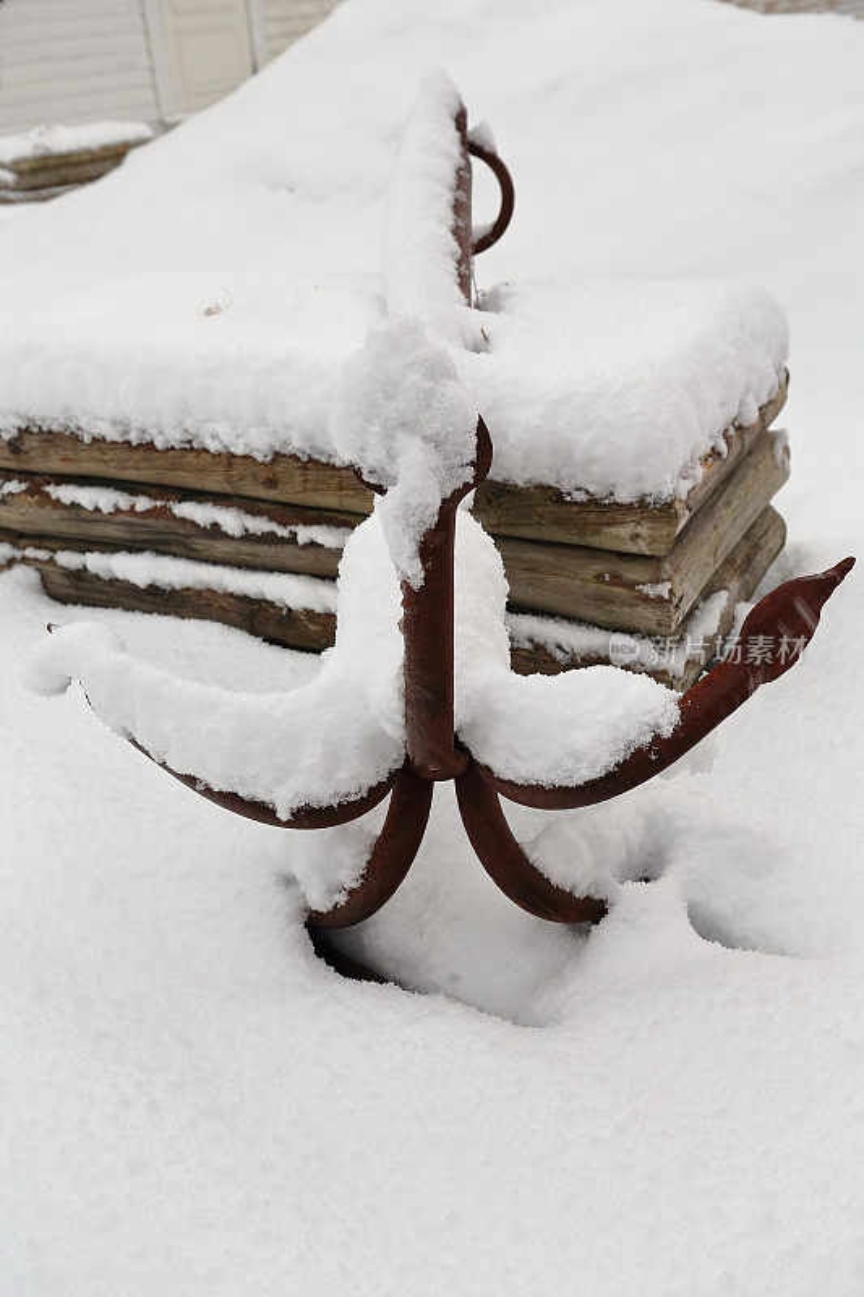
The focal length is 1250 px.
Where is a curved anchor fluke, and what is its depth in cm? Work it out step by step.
Location: (707, 694)
Edge pixels: (542, 808), (853, 565)
Apparent size = sqrt((853 - 542)**2 + (808 - 565)**2) = 395 px
True size ~ 39.3 cm
Depth = focal length * true size / apparent size = 1250 * 39.3 / 395 = 124.4 cm
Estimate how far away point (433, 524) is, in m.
1.108
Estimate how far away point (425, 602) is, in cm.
117.8
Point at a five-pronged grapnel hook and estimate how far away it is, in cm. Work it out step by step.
Location: (440, 725)
Edge pixels: (323, 945), (504, 167)
Apparent size = sqrt((504 - 323)**2 + (945 - 167)**2) = 799 px
True size ~ 82.2 cm
Depth = focal length * true size / apparent size = 1250 * 82.2 / 799 = 128.6 cm
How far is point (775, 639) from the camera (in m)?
1.224
